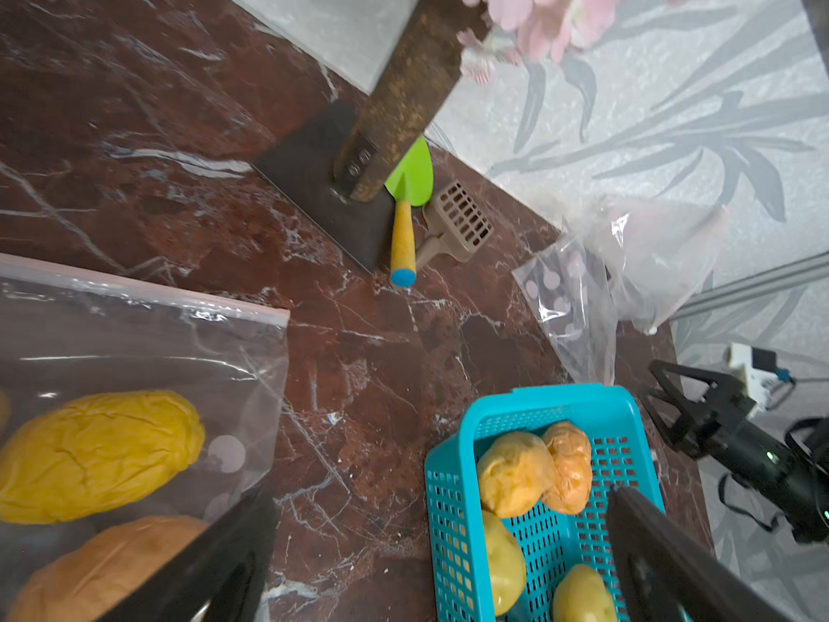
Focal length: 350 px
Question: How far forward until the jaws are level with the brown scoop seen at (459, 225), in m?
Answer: 0.364 m.

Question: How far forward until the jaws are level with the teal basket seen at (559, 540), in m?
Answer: 0.184 m.

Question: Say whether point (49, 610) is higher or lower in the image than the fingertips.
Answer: Lower.

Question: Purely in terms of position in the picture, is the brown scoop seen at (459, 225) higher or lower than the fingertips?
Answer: Higher.

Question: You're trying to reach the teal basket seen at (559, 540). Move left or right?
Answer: Right.

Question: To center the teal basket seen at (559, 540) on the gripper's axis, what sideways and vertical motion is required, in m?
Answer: Right by 0.137 m, down by 0.318 m.

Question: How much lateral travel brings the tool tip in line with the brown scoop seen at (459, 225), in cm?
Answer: Right by 2.3 cm.

